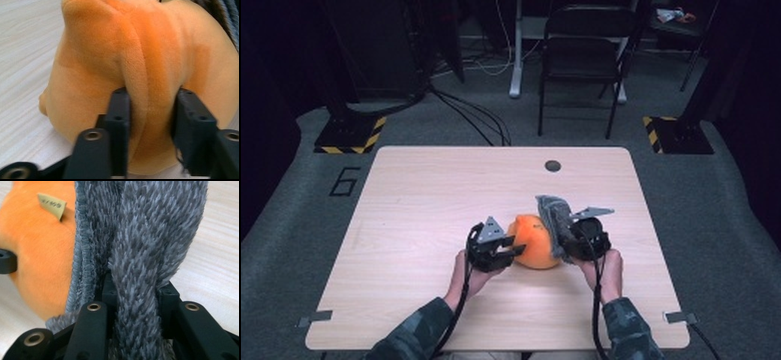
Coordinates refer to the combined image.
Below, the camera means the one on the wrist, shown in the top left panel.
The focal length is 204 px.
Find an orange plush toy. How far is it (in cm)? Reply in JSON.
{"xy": [147, 53], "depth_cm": 8.9}
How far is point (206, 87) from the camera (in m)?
0.109
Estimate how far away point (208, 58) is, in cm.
10.3
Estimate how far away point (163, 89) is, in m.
0.091
